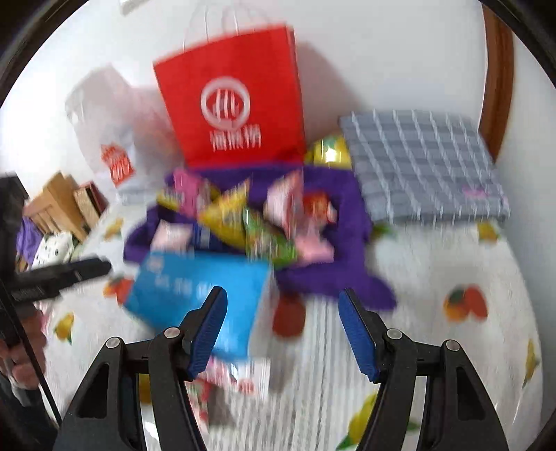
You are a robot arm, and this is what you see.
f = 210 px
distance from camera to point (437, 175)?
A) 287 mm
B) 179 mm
A) 287 mm
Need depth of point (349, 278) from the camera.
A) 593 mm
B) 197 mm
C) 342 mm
B) 197 mm
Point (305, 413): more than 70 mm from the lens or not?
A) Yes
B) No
A) Yes
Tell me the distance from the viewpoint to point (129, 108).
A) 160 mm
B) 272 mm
B) 272 mm
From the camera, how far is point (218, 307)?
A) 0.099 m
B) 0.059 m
A) 0.099 m
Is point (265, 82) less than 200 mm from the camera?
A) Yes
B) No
B) No
